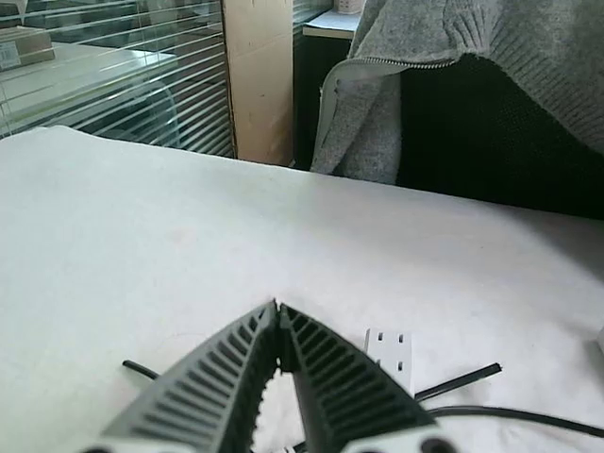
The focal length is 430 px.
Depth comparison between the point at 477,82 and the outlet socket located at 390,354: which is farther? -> The point at 477,82 sits farther back.
